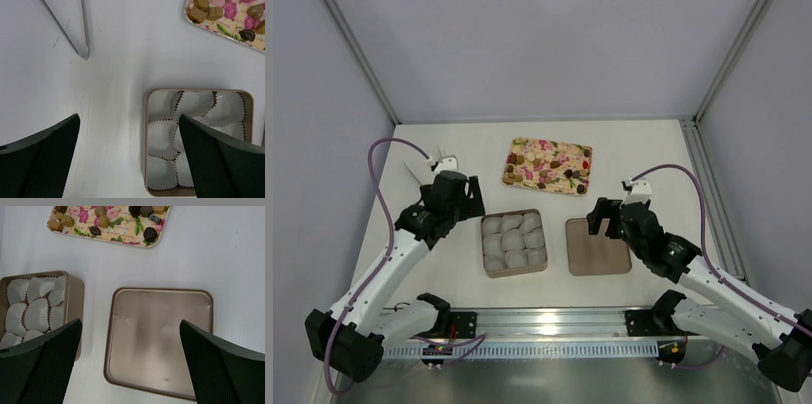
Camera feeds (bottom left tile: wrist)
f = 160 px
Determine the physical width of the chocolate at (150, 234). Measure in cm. 2.9 centimeters.
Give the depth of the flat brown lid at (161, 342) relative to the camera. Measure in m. 0.291 meters.
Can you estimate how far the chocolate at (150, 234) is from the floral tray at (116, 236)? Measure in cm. 8.0 centimeters.
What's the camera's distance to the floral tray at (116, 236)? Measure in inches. 14.0 inches.
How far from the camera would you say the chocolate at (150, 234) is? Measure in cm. 31.9 centimeters.
